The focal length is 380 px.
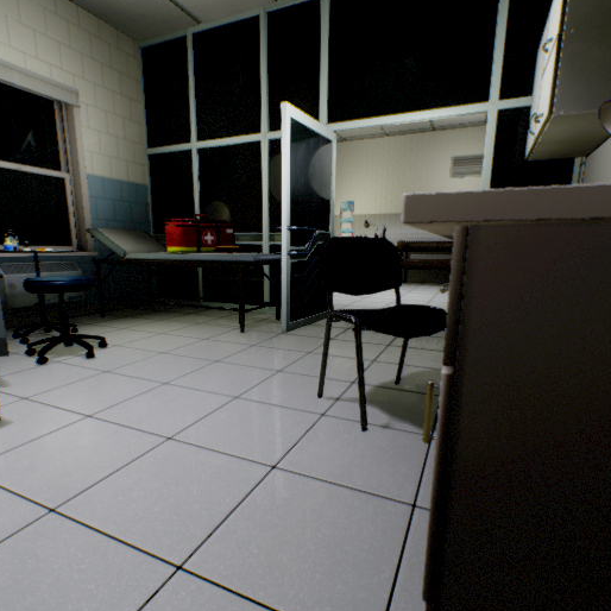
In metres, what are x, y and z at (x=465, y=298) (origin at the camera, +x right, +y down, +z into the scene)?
(0.27, -0.01, 0.65)

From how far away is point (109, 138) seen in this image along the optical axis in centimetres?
463

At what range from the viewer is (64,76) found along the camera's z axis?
4102 mm

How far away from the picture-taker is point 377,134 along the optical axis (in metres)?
8.85

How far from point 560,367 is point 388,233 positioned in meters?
9.00

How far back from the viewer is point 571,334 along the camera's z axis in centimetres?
59

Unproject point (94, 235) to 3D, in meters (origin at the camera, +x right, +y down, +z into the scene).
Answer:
(-2.30, -0.75, 4.14)

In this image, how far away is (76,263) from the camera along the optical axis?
14.1 ft

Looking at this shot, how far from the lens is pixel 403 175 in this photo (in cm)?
897

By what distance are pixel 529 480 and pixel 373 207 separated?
9168 mm

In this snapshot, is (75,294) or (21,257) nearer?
(21,257)

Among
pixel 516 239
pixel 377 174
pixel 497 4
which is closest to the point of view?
pixel 516 239

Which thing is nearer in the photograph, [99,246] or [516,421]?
[516,421]

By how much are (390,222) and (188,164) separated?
5560 millimetres

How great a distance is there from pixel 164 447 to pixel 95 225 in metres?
3.86

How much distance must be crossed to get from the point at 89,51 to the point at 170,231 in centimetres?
233

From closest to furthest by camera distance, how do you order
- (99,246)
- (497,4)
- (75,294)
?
(497,4) → (75,294) → (99,246)

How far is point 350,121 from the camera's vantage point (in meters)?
4.00

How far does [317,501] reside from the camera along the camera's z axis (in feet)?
3.88

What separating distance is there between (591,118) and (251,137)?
3278mm

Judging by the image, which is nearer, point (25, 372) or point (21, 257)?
point (25, 372)

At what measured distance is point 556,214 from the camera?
1.68 ft

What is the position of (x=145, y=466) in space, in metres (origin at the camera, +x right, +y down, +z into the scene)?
(-0.59, 0.60, 1.36)
